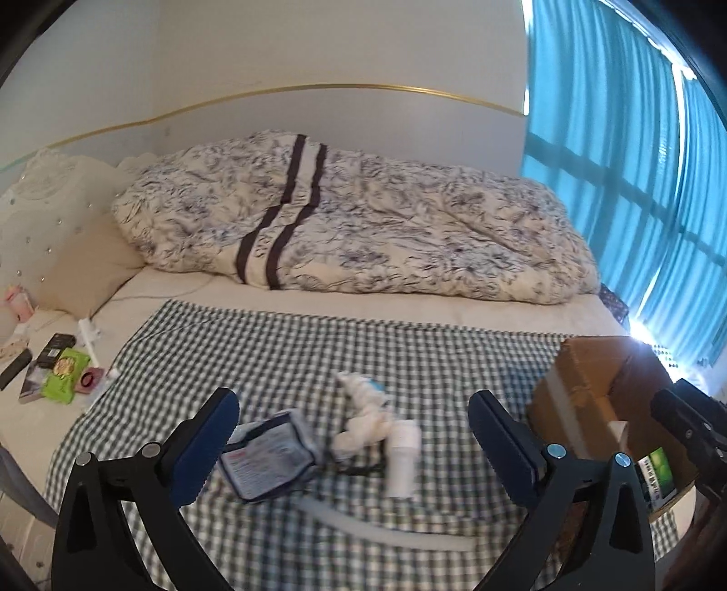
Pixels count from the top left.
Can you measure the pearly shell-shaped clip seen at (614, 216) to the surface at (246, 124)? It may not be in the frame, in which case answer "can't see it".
can't see it
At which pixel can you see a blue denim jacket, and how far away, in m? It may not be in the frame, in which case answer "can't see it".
can't see it
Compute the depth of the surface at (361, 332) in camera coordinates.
0.533 metres
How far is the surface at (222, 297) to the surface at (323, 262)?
0.259 metres
